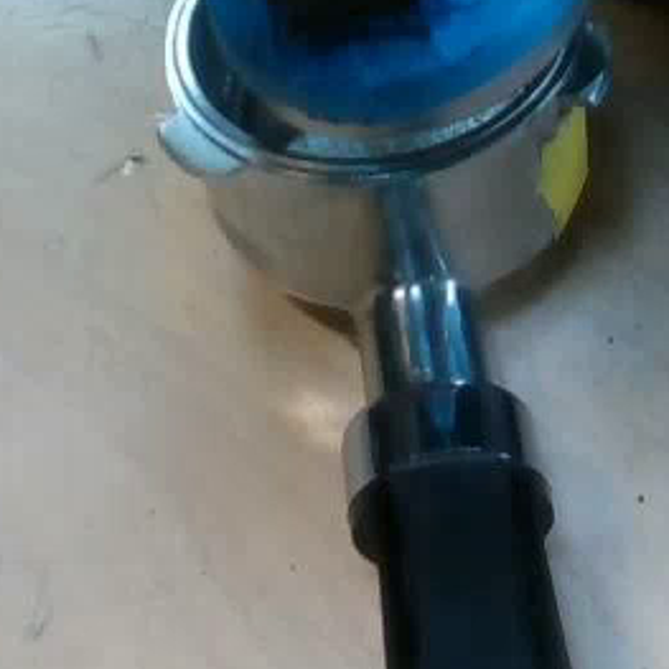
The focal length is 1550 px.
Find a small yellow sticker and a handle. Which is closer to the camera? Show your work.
Small yellow sticker: pixel (565, 161), depth ≈ 21.3 cm
Handle: pixel (451, 530), depth ≈ 18.6 cm
Comparison: 18.6 < 21.3
Closer to the camera: handle
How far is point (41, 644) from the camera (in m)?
0.205
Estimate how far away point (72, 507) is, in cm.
21.7
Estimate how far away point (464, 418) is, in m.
0.196
